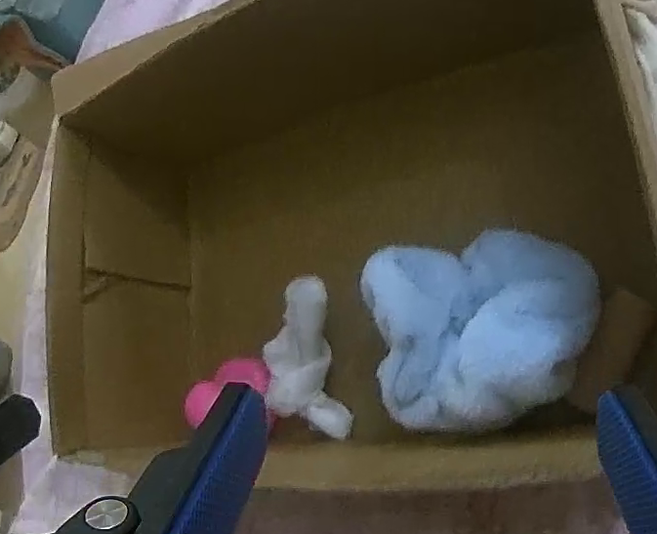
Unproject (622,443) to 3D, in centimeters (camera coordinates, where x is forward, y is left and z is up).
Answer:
(9.6, -5.2, -3.3)

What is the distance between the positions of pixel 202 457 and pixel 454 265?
0.157 metres

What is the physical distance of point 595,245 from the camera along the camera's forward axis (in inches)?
9.13

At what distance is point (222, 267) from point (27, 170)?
2.399 meters

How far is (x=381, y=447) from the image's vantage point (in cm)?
24.9

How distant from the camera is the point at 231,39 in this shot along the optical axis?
0.251 meters

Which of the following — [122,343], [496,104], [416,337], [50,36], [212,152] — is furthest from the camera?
[50,36]

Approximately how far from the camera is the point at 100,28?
58.3 cm

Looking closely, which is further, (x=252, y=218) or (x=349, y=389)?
(x=252, y=218)

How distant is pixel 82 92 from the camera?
12.92 inches

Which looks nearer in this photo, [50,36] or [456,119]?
[456,119]

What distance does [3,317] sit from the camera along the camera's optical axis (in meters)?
1.846

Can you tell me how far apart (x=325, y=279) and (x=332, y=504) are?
11.3 cm

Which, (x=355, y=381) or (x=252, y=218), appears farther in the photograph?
(x=252, y=218)

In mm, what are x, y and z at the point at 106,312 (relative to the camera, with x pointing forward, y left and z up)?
(318, 124, -26)

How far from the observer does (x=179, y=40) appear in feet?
0.819

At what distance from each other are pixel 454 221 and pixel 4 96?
87.3cm

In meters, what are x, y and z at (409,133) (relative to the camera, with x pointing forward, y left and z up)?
(0.294, -0.040, 0.067)

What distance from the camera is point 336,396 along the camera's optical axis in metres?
0.293

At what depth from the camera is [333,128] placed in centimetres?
32.3

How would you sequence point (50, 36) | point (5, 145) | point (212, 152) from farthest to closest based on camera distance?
point (5, 145)
point (50, 36)
point (212, 152)

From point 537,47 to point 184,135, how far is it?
0.202m

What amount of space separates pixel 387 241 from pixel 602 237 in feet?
0.344
